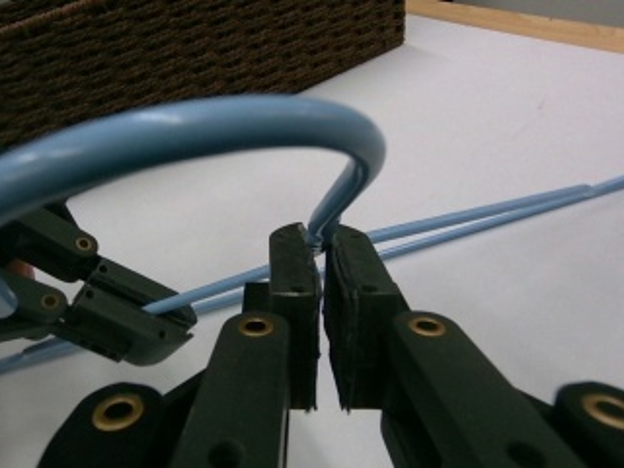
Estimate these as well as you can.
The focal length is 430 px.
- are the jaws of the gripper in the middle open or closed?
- they're nearly closed, with just a narrow gap between them.
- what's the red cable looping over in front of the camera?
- the cable is blue, not red
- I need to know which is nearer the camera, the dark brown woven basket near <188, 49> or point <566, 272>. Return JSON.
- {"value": "point <566, 272>"}
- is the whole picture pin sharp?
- no, it's a bit soft, and parts of it are blurry.
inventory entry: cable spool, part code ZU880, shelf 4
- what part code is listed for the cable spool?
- ZU880
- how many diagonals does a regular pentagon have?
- a regular pentagon has five diagonals.
